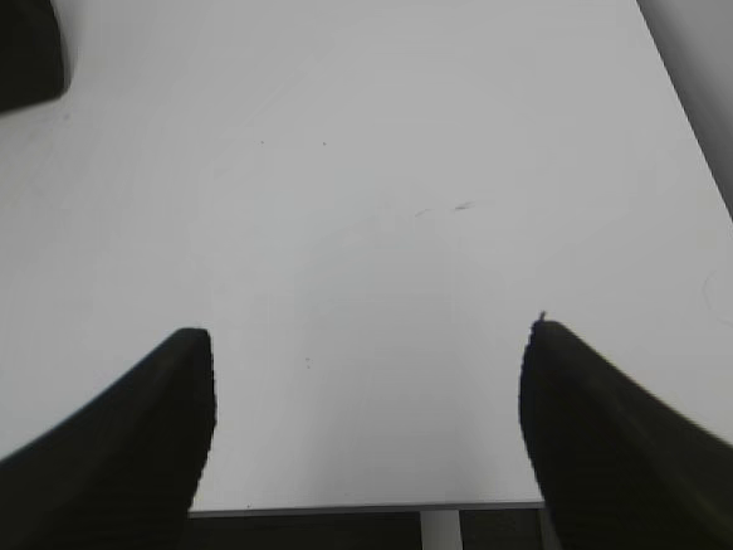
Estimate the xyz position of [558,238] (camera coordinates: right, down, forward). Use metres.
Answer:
(0.118, -0.022, 0.377)

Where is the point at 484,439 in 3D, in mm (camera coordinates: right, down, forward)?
(61, 85, 322)

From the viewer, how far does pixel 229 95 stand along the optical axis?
1.403 ft

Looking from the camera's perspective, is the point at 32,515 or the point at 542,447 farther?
the point at 542,447

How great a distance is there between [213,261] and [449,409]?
6.34 inches

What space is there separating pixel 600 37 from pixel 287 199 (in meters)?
0.27

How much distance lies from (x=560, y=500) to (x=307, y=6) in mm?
445

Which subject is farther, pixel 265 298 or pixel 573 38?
pixel 573 38

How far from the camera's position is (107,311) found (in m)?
0.35

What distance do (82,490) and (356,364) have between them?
0.27 m

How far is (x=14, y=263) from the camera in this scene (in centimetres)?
36.6

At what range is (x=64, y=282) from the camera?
36.0 centimetres

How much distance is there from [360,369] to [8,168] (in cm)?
26.1

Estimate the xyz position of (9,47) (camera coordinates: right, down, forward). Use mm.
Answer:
(-219, -140, 380)

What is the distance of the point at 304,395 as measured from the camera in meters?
0.33

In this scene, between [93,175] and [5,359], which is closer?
[5,359]

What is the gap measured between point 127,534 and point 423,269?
0.29 metres

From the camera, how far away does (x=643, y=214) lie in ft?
1.27

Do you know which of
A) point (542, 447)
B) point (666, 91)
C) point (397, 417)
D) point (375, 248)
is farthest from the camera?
point (666, 91)

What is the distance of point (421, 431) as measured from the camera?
0.32m

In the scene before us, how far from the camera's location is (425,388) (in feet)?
1.10

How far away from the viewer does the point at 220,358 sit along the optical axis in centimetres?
34.1

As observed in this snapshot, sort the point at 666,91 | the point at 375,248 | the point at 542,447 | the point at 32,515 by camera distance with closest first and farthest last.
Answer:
the point at 32,515 → the point at 542,447 → the point at 375,248 → the point at 666,91
